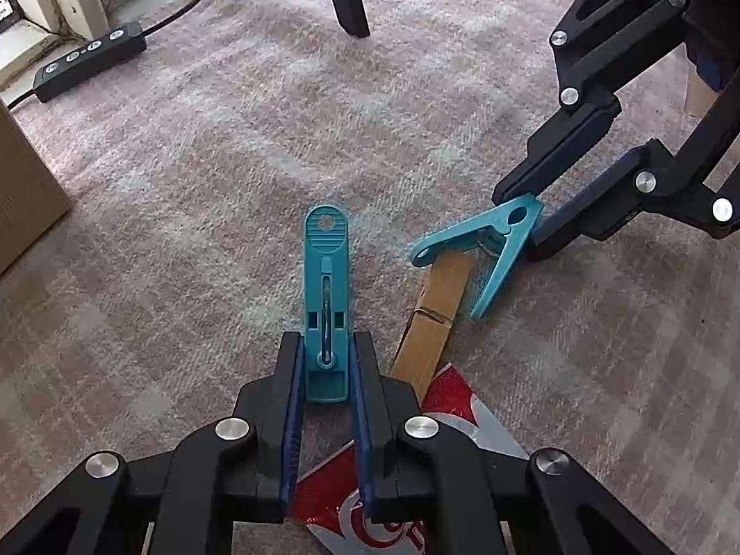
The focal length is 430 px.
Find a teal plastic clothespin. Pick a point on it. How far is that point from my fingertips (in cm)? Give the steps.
Where the fingertips would meet: pixel (327, 345), depth ≈ 13.1 cm
Teal plastic clothespin: pixel (325, 224), depth ≈ 12.0 cm
Forward = object depth − fingertip depth = 12.0 − 13.1 = -1.1 cm
Right of the fingertips ≈ -0.1 cm
Down from the fingertips ≈ -3.7 cm
Total distance = √(forward² + right² + down²) = √((-1.1)² + (-0.1)² + (-3.7)²) = 3.9 cm
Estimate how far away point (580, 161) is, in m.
0.17
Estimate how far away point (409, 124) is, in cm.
17.6
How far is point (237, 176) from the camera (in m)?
0.16
